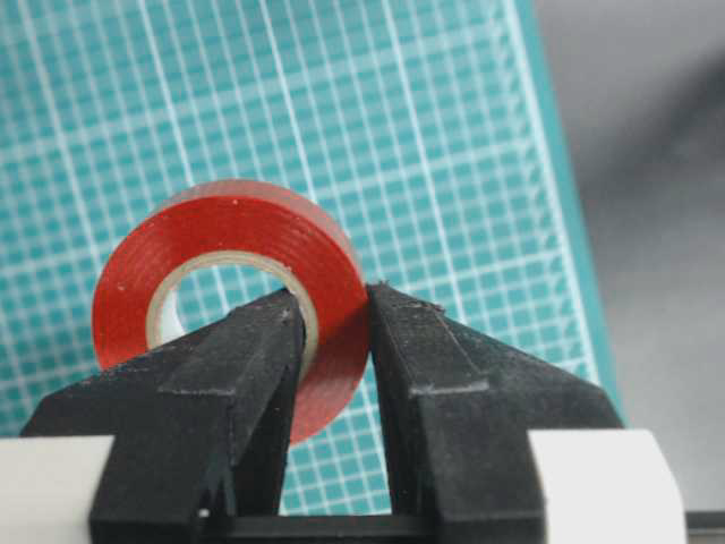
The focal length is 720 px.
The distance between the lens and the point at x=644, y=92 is 31.3 centimetres.
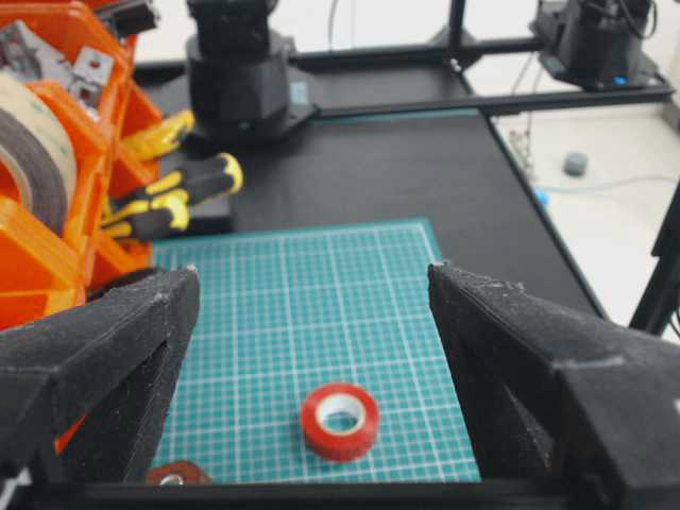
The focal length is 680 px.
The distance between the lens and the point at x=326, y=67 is 101.0 centimetres.
